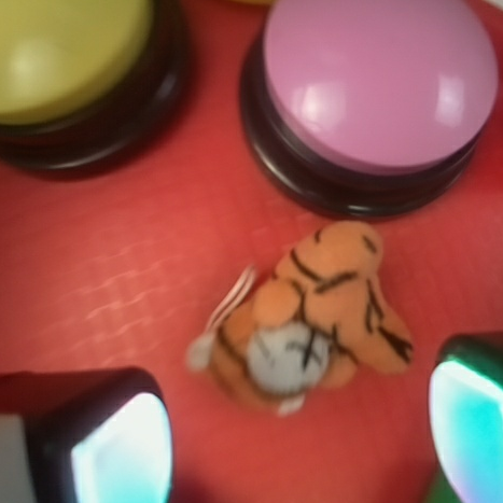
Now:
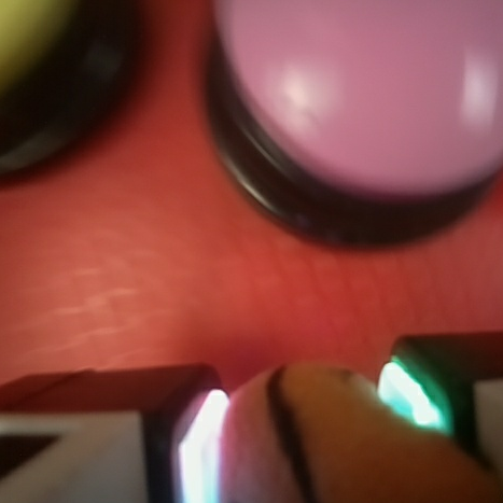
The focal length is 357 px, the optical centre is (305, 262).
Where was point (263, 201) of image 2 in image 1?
[286, 182]
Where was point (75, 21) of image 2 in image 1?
[140, 46]
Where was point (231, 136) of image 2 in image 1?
[261, 132]
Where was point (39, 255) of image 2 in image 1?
[107, 231]
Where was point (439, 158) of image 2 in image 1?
[418, 141]
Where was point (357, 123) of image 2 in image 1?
[356, 117]
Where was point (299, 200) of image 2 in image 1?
[314, 179]
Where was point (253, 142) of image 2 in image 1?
[279, 135]
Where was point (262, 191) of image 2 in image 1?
[285, 173]
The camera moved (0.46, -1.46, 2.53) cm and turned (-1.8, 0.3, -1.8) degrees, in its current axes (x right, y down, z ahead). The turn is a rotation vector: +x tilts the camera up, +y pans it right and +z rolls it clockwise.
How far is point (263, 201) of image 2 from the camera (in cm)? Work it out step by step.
In image 1: (286, 182)
Lens distortion: small
Without the rotation = (286, 182) rotated by (1.8, -0.3, 1.8) degrees = (287, 170)
Shift in y = 170 - 201 = -31 px
Pixels from centre = 170 - 262 = -92 px
Depth = (focal length * move down - pixels from centre * move ahead) / shift = (357 * (-1.46) - (-92) * 2.53) / (-31) = (-521.22 - (-232.76)) / (-31) = -288.46 / (-31) = 9.3 cm
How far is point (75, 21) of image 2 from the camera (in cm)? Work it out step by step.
In image 1: (140, 46)
Lens distortion: too large to triangulate
Estimated depth ~ 7.4 cm
